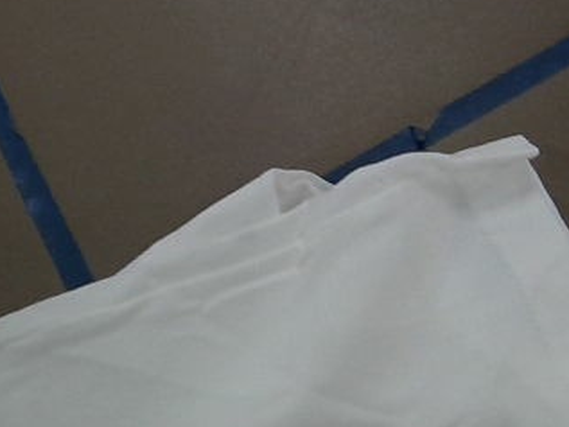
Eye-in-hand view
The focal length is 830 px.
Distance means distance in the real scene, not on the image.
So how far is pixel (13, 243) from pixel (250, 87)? 10.2 cm
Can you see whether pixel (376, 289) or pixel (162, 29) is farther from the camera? Pixel (162, 29)
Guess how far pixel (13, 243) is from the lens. 29.2 cm
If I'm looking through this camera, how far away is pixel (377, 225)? 27.5 cm
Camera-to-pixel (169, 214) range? 28.8 cm
